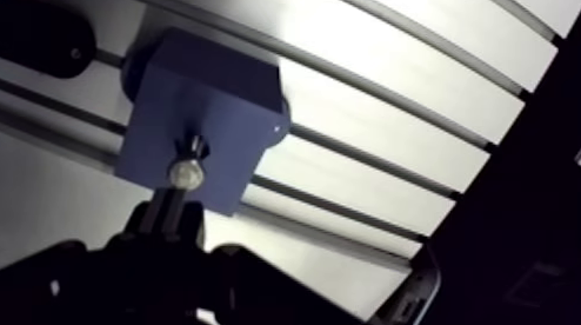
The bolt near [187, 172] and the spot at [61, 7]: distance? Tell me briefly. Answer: Around 157 millimeters, point to point.
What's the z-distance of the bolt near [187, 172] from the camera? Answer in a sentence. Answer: The camera is 209 millimeters from the bolt near [187, 172].
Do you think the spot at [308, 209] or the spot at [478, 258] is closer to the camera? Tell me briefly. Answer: the spot at [308, 209]
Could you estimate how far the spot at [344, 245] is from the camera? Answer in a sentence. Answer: It's about 372 millimeters away.
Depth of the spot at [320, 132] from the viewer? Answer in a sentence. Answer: The depth is 319 millimeters.
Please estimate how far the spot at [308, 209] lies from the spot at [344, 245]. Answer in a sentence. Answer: The distance is about 48 millimeters.
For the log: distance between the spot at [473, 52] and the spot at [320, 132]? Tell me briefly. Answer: Approximately 124 millimeters.
